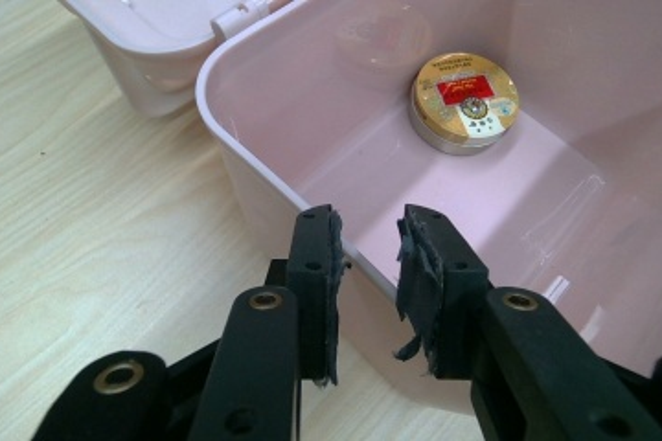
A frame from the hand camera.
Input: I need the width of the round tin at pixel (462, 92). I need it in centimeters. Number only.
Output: 6.9
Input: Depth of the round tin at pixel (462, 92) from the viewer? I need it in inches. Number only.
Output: 10.3
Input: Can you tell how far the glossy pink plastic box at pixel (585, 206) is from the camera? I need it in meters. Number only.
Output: 0.262
